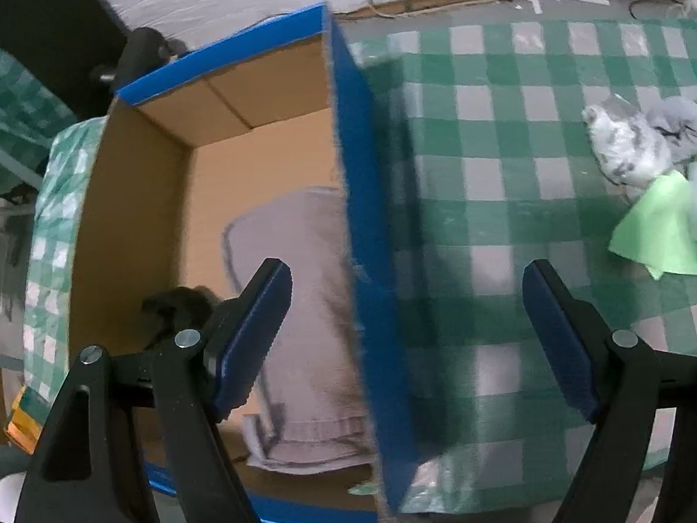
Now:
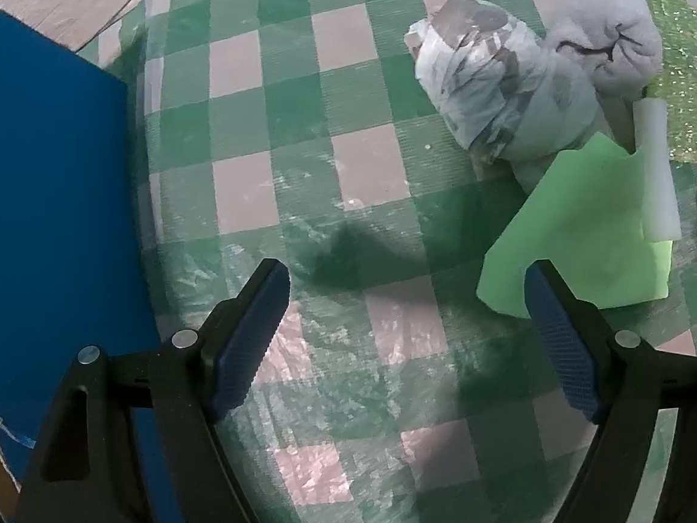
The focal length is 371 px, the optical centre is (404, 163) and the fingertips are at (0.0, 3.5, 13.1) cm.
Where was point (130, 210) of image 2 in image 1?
[381, 175]
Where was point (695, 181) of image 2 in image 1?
out of view
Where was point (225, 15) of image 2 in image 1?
[464, 70]
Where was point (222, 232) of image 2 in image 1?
[469, 199]
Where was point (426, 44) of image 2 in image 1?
[599, 117]
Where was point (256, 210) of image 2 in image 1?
[490, 190]
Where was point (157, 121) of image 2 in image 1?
[421, 123]
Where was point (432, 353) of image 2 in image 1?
[580, 284]
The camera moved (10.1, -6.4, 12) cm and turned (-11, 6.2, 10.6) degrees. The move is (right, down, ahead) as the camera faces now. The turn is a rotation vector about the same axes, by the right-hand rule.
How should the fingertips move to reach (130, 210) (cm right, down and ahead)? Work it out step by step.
Same point in image 1: (381, 175)
Lens distortion: too large to triangulate
Estimated depth ≈ 16.3 cm
Right of the camera ≈ -15.2 cm
Down from the camera ≈ 2.6 cm
From the fingertips = (right, down, depth) − fingertips = (-15.2, 2.6, 16.3) − (0.0, 3.5, 13.1) = (-15.2, -0.9, 3.2) cm
Would the fingertips close on that exact spot? no
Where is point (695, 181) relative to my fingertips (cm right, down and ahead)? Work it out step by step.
Same point in image 1: out of view, so can't triangulate
Estimated depth ≈ 15.5 cm
Right of the camera ≈ 15.7 cm
Down from the camera ≈ 0.9 cm
From the fingertips = (right, down, depth) − fingertips = (15.7, 0.9, 15.5) − (0.0, 3.5, 13.1) = (15.7, -2.6, 2.4) cm
Would the fingertips close on that exact spot? no
